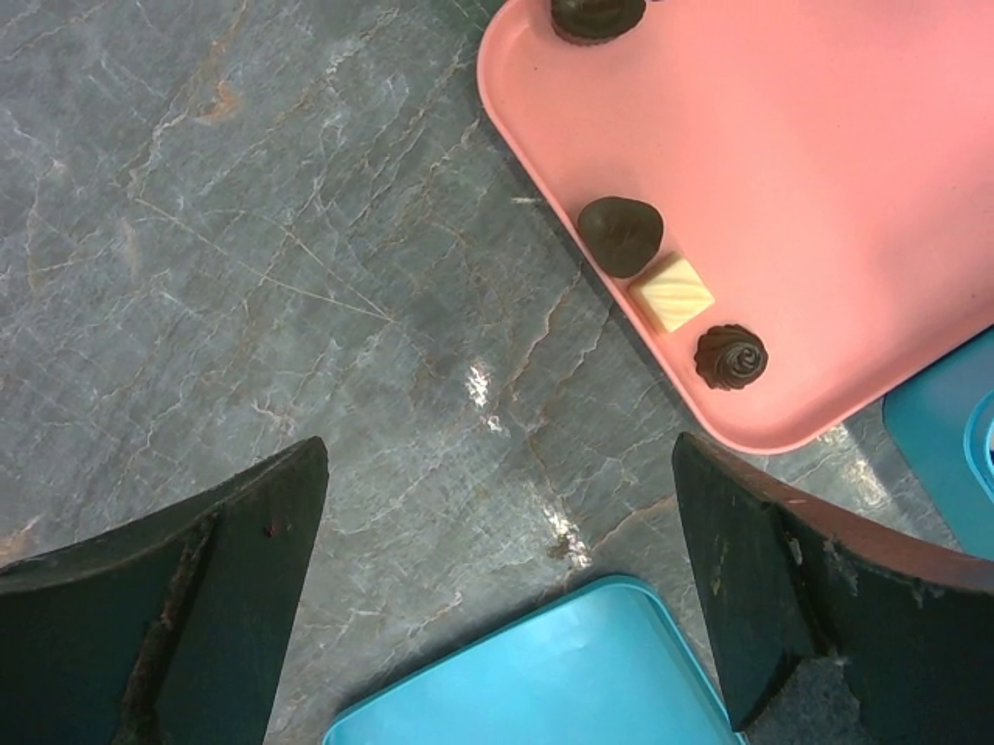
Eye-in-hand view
If the gripper needs to reach the blue lid located at (598, 668), does it go left or right from the camera's viewpoint?
=> right
Turn the image a quarter turn anticlockwise: which of the blue lid located at (598, 668) or the white square chocolate located at (674, 295) is then nearer the right-hand edge?
=> the blue lid
If the gripper's shell got scuffed by the blue lid located at (598, 668), which side, left or right in the camera's view, would the scuff most likely be on?
=> right
